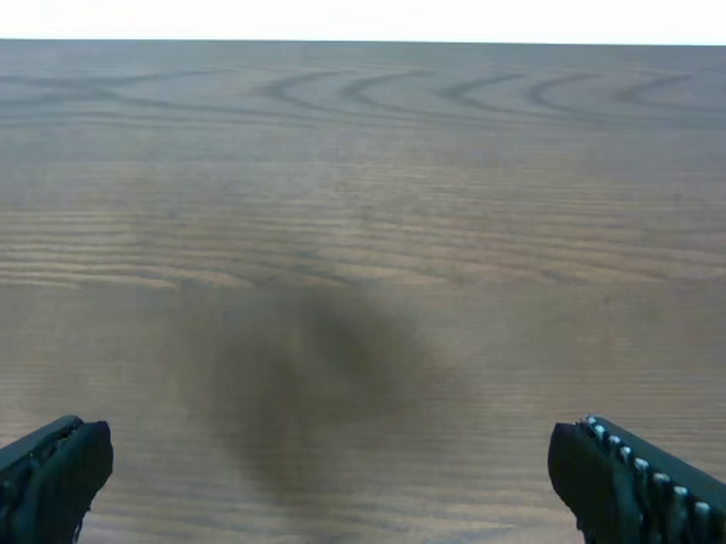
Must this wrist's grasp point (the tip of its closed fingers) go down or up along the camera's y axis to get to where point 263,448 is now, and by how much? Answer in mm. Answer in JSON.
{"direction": "down", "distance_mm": 84}

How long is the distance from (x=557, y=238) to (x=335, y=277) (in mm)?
201

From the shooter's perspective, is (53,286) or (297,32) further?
(297,32)

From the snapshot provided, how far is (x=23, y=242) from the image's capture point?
1.308ft

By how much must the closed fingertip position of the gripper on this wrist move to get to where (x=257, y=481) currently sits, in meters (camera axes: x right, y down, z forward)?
(-0.061, 0.101, 0.218)

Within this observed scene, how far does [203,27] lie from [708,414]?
24.31 inches

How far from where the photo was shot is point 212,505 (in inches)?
11.91

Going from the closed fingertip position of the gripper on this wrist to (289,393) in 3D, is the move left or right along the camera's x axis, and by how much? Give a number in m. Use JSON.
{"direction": "left", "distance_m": 0.046}

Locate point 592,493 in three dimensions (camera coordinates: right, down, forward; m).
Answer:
(0.042, 0.041, 0.092)

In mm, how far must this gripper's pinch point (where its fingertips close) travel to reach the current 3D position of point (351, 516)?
243

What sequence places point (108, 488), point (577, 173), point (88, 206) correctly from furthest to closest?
1. point (577, 173)
2. point (88, 206)
3. point (108, 488)

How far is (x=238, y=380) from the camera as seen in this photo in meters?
0.35

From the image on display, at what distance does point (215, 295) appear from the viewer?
0.39 metres

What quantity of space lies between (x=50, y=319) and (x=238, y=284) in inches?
5.70

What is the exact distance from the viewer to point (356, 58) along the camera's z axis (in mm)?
572

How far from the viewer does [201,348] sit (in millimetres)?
359

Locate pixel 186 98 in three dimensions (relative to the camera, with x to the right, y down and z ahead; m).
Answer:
(-0.189, -0.185, 0.514)

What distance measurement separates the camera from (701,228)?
0.46 meters

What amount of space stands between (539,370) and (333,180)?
0.24 m

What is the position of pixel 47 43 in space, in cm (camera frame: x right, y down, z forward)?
(-37.3, -27.1, 55.3)

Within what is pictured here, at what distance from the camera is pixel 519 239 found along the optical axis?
0.44m

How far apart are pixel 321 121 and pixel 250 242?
16.8 cm

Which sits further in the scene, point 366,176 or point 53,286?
point 366,176

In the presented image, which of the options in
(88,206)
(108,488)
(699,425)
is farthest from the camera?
(88,206)

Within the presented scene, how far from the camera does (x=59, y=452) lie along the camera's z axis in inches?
3.24

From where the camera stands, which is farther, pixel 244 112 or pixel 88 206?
pixel 244 112

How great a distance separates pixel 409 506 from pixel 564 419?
128 millimetres
